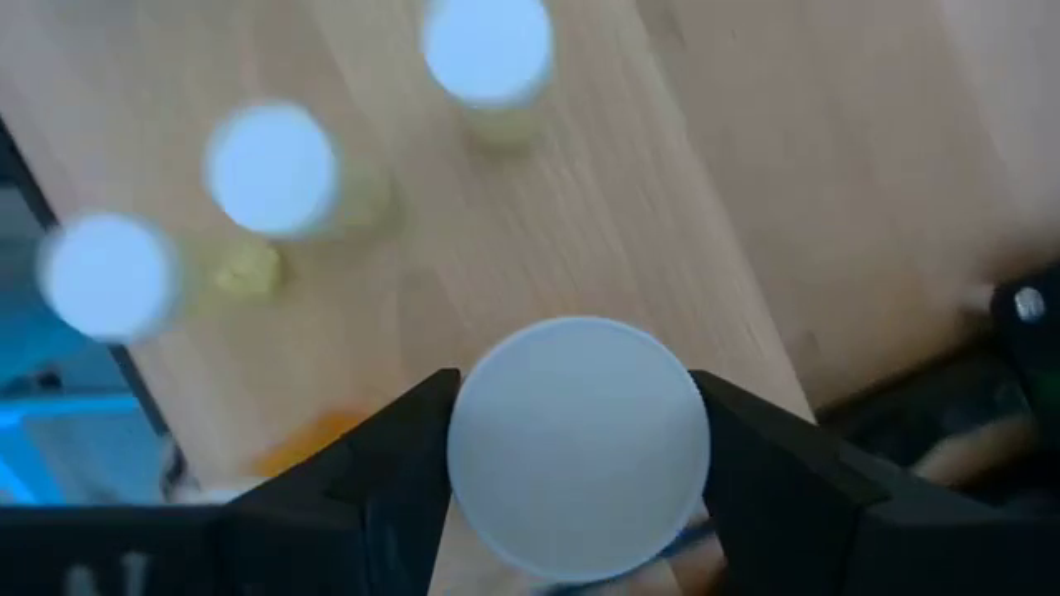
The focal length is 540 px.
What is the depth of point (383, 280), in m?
0.174
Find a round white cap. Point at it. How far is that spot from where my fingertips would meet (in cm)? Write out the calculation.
Where the fingertips would meet: at (582, 386), depth ≈ 10.9 cm
Round white cap: at (108, 265), depth ≈ 11.3 cm
Forward = object depth − fingertip depth = 11.3 − 10.9 = 0.4 cm
Right of the fingertips ≈ -10.0 cm
Down from the fingertips ≈ -2.5 cm
Straight-line distance = √(forward² + right² + down²) = √(0.4² + (-10.0)² + (-2.5)²) = 10.3 cm
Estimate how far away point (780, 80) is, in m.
0.209
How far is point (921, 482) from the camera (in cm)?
6.3
